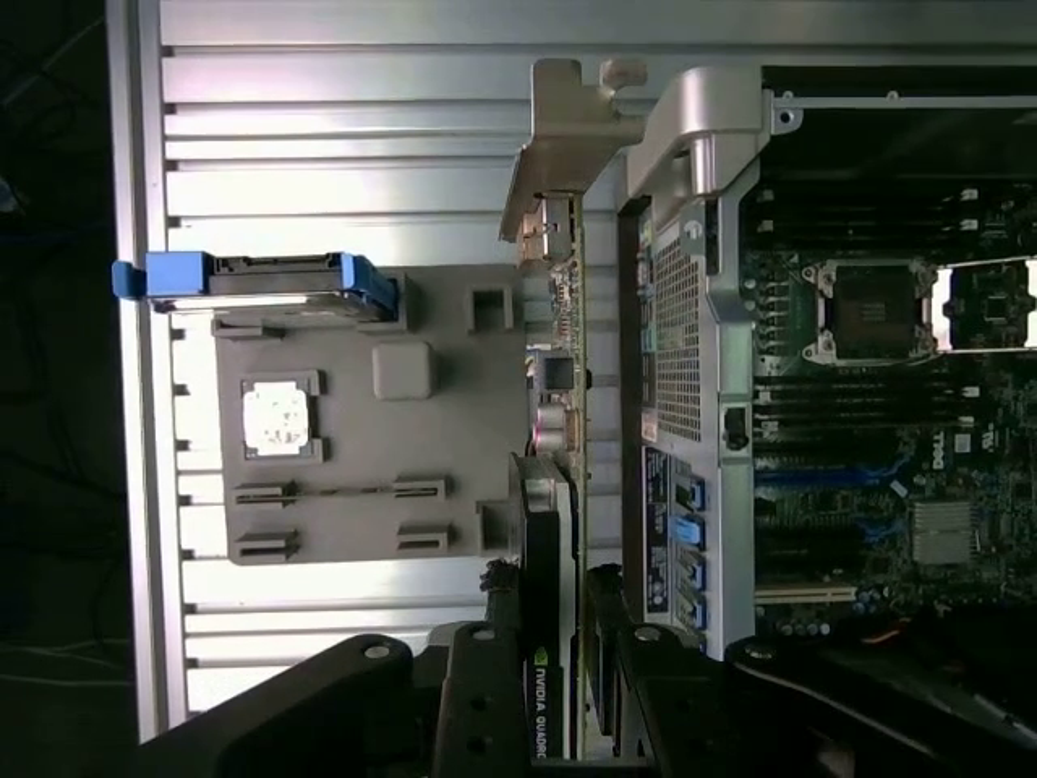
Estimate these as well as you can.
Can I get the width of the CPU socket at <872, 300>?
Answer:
roughly 8.2 cm
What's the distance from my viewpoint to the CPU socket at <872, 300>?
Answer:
roughly 45.0 cm
